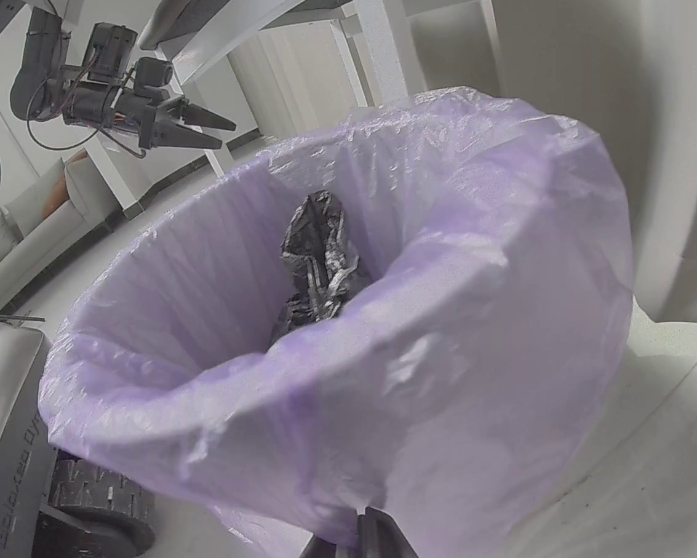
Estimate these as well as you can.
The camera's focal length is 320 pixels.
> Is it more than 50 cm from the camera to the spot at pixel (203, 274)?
No.
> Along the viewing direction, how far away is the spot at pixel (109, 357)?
10.4 cm.
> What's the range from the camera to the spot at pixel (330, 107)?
99.0 cm.
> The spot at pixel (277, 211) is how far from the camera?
24.0 cm.
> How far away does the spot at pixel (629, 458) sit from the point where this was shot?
17.9 cm.
